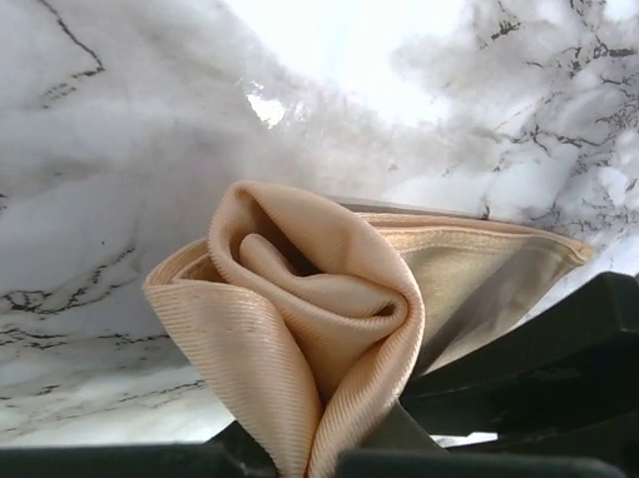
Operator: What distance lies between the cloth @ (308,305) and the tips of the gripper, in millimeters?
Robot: 61
